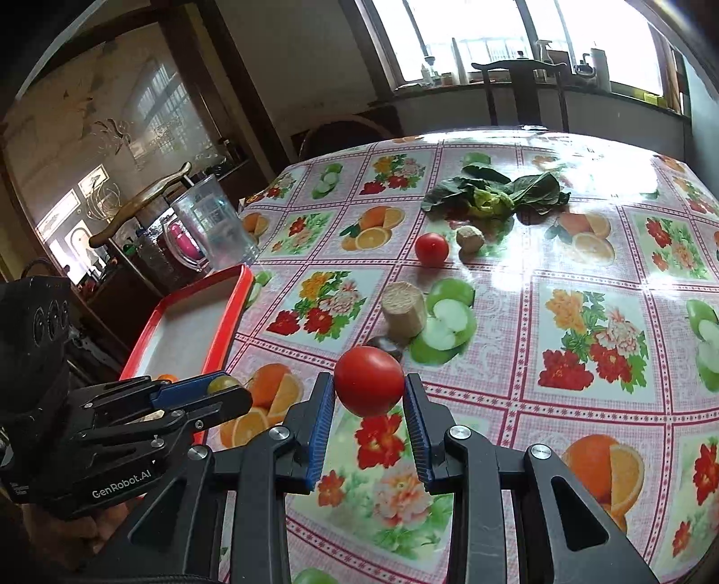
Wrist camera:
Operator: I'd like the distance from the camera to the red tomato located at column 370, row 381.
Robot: 11.0 cm
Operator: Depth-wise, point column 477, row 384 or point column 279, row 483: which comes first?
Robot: Point column 279, row 483
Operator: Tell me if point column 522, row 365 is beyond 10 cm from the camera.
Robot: Yes
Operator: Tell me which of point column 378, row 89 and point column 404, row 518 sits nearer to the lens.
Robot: Point column 404, row 518
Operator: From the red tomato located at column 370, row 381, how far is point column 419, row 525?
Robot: 9.5 cm
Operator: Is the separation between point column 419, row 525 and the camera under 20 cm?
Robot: Yes
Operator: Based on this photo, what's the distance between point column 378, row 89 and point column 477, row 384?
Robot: 167.4 cm
